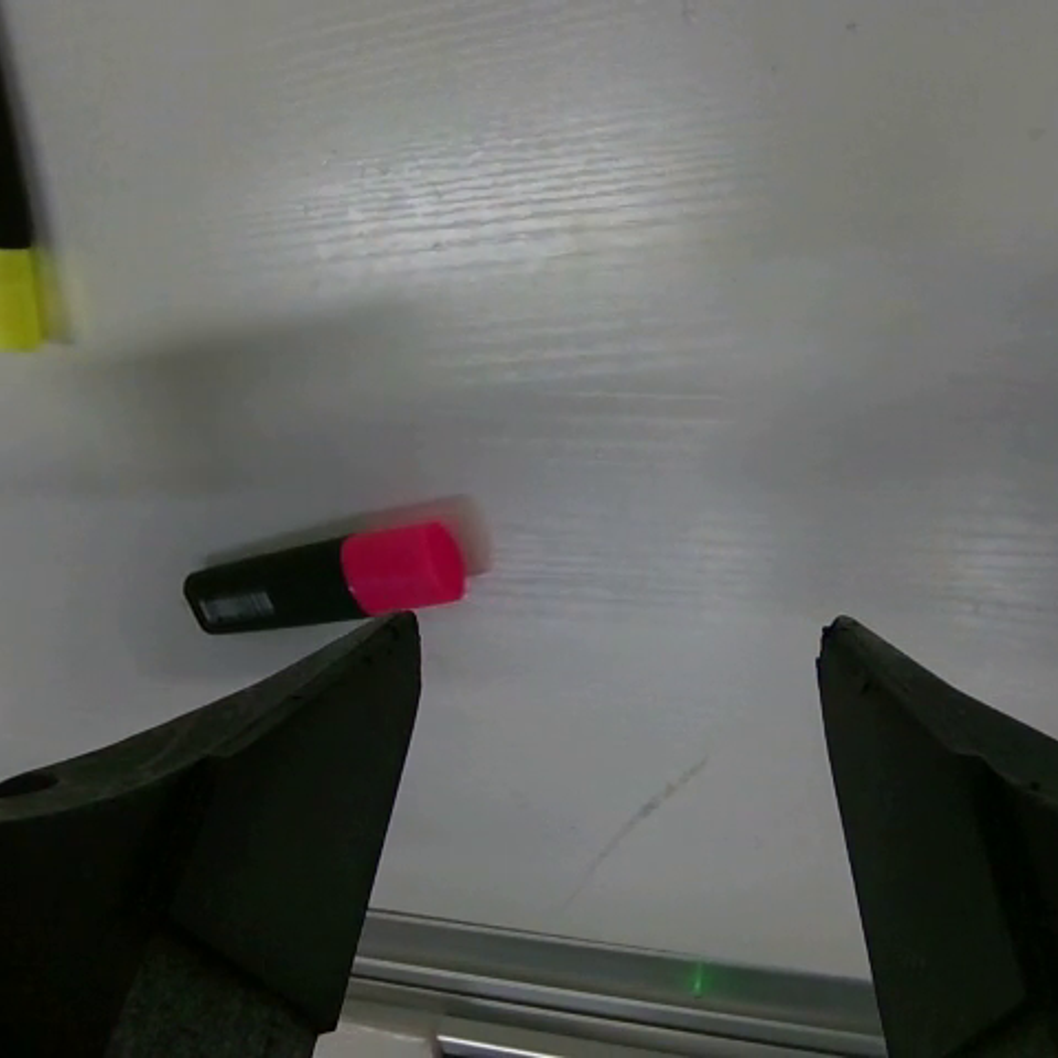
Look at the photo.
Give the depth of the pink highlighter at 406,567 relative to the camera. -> about 10.1 in
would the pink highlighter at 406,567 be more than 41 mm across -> nope
